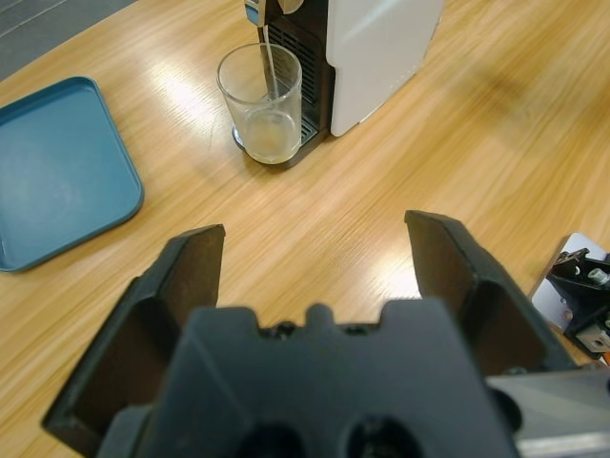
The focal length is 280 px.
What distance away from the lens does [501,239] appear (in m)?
0.307

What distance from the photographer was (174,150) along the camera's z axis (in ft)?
1.115

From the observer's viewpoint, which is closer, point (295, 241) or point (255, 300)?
point (255, 300)

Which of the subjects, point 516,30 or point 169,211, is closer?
point 169,211

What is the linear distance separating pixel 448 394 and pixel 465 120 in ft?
1.348

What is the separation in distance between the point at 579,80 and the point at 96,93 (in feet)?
2.208

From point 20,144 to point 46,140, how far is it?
3.4 cm

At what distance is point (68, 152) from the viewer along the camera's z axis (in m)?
0.335

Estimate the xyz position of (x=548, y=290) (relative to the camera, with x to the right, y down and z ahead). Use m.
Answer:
(0.236, 0.043, 0.279)

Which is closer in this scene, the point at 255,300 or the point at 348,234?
the point at 255,300

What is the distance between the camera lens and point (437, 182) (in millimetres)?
331

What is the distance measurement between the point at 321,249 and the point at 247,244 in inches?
3.12

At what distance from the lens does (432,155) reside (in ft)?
1.129

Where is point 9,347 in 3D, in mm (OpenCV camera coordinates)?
(-290, 96, 260)

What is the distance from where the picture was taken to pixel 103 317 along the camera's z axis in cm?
27.2

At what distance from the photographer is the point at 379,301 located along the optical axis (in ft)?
0.926

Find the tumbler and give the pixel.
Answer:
(262, 101)

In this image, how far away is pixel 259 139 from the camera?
0.273 meters
